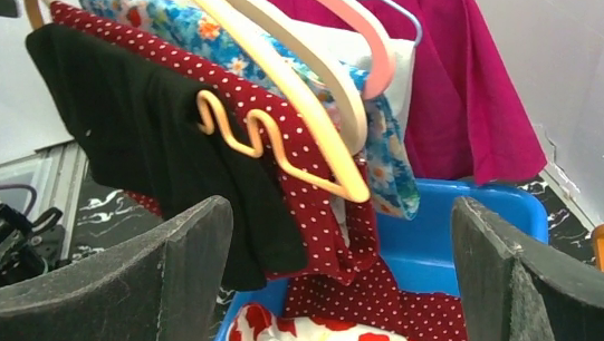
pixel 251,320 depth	49.2 centimetres
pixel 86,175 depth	91.0 centimetres
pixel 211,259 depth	13.4 centimetres
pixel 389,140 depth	34.5 centimetres
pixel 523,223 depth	52.6 centimetres
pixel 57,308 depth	7.0 centimetres
